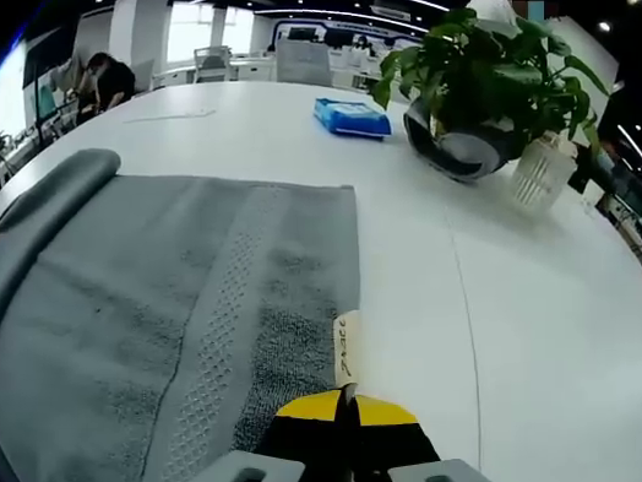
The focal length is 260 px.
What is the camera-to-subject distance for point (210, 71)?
217.6cm

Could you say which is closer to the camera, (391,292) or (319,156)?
(391,292)

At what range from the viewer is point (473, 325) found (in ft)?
0.491

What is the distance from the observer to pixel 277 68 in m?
1.336

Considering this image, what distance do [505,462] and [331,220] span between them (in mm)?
207

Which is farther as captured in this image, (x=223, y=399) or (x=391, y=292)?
(x=391, y=292)

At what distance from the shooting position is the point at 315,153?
33.0 cm

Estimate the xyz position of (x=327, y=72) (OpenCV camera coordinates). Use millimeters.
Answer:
(22, -1219, 1586)

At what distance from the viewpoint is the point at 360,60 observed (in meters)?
2.483

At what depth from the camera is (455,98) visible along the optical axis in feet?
0.871

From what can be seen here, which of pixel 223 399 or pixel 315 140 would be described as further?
pixel 315 140

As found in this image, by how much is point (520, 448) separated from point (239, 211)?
0.845ft

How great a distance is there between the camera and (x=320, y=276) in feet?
0.505

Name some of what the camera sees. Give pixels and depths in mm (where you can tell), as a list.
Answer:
- potted plant (473,80): 238 mm
- blue packet (352,118): 396 mm
- clear ribbed cup (533,173)
- small cream label (346,348): 120 mm

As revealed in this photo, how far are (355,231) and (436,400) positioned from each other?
0.131m

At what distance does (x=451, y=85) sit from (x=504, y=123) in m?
0.091

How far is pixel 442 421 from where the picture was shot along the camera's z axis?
0.099m

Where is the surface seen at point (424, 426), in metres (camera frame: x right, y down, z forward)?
(0.051, 0.092, 0.098)
